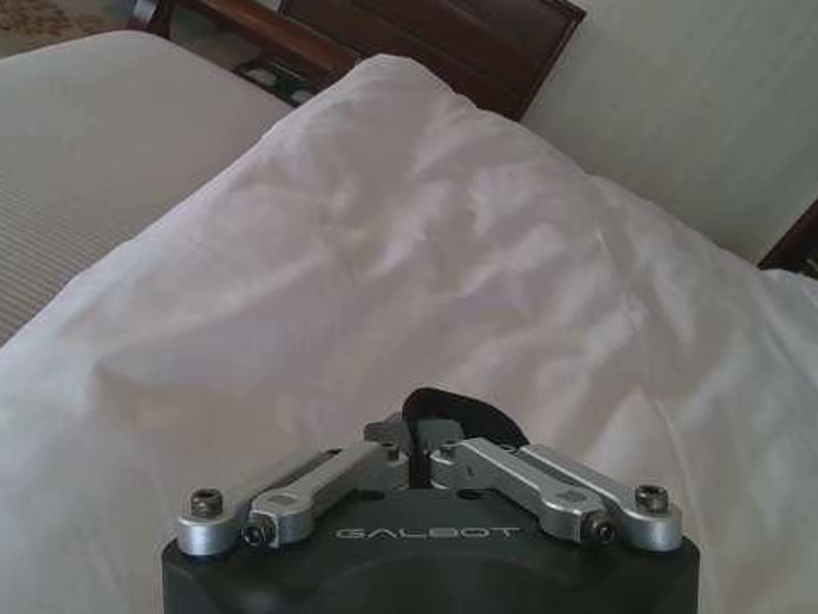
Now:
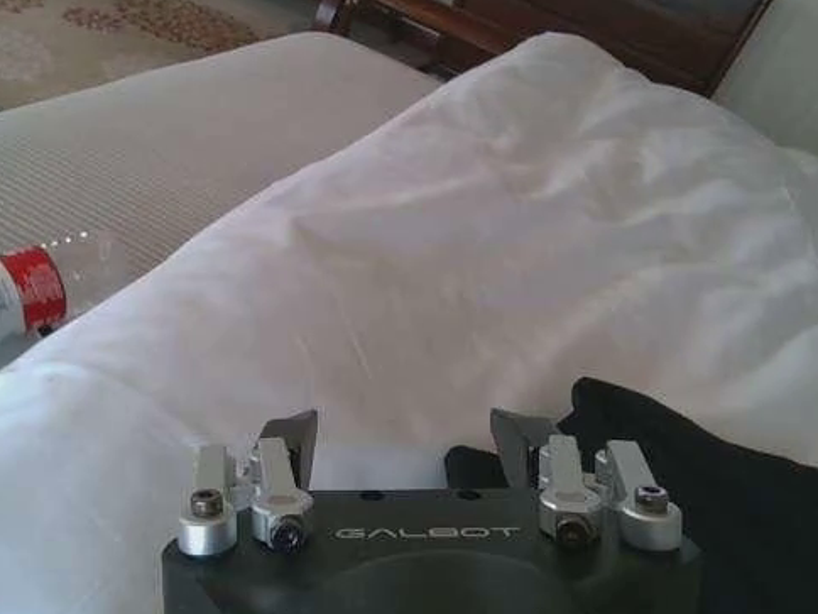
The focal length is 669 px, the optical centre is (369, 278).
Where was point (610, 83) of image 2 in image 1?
[441, 114]
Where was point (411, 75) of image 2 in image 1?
[241, 86]
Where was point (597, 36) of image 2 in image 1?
[424, 44]
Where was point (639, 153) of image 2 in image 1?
[470, 197]
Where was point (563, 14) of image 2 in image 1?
[392, 19]
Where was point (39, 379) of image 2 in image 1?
out of view
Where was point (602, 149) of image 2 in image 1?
[436, 197]
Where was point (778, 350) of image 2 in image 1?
[604, 429]
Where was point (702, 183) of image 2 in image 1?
[528, 231]
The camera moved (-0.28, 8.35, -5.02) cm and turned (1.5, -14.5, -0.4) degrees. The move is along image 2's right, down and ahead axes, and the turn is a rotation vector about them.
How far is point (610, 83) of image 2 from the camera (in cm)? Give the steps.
Match in image 1: (441, 114)
Lens distortion: small
With the camera's turn undone = (441, 114) rotated by (-1.5, 14.5, 0.4) degrees = (621, 124)
Disparity in y = 124 − 83 = 41 px
Pixels from centre = 124 − 278 = -154 px
Depth = (focal length × move down − pixels from centre × move ahead) / disparity = (669 × 8.35 − (-154) × (-5.02)) / 41 = (5586.15 − 773.08) / 41 = 4813.07 / 41 = 117.4 cm
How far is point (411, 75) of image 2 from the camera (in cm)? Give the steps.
Match in image 1: (241, 86)
Lens distortion: small
With the camera's turn undone = (241, 86) rotated by (-1.5, 14.5, 0.4) degrees = (413, 107)
Disparity in y = 107 − 75 = 32 px
Pixels from centre = 107 − 278 = -171 px
Depth = (focal length × move down − pixels from centre × move ahead) / disparity = (669 × 8.35 − (-171) × (-5.02)) / 32 = (5586.15 − 858.42) / 32 = 4727.73 / 32 = 147.7 cm
